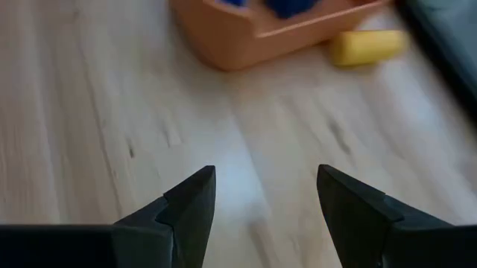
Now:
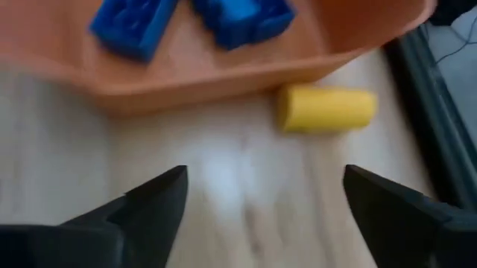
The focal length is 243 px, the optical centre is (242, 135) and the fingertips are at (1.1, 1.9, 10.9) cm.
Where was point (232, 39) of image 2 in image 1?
[288, 10]
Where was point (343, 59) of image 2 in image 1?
[373, 6]
